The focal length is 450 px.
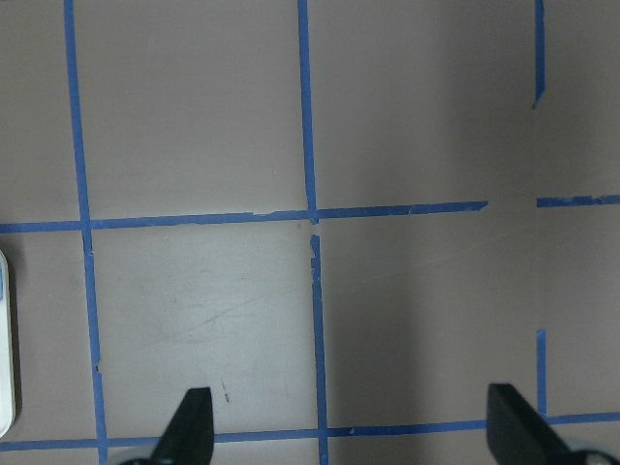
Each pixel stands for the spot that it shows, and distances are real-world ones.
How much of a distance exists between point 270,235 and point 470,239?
211 mm

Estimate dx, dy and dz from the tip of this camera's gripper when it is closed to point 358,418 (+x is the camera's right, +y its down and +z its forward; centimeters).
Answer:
(3.7, 14.4, 32.6)

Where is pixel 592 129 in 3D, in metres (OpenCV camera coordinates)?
(0.292, -0.107, 0.468)

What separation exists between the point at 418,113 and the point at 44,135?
1.272 ft

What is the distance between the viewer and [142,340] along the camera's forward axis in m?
0.48

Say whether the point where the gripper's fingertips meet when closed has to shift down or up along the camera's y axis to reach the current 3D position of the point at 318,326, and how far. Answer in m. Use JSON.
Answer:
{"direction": "down", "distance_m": 0.043}

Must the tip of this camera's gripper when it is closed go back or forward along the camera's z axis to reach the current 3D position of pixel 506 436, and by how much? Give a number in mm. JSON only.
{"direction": "back", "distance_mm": 29}

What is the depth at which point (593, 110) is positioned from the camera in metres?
0.47

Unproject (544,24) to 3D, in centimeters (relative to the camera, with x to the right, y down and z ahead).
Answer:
(23.8, -21.4, 46.0)

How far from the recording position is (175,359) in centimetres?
48.1

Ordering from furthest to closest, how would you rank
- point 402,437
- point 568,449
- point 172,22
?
point 402,437, point 172,22, point 568,449

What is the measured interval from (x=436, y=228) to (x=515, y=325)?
137 millimetres

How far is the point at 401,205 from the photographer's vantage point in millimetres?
472

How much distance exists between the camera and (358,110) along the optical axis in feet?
1.52

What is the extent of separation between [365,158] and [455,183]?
98 millimetres

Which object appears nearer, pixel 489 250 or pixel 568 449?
pixel 568 449

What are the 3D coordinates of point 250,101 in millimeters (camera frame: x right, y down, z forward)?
(-66, -135, 462)

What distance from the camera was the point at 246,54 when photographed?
0.46 metres

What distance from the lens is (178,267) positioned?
1.554 ft

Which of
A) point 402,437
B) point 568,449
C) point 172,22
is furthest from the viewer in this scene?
point 402,437

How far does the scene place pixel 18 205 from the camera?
1.531 feet

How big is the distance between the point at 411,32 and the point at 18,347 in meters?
0.53

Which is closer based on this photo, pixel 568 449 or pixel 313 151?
pixel 568 449

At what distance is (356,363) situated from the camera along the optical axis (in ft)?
1.58

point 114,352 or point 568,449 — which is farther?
point 114,352

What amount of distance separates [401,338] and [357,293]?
6.8cm

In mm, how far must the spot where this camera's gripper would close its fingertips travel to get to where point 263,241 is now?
322
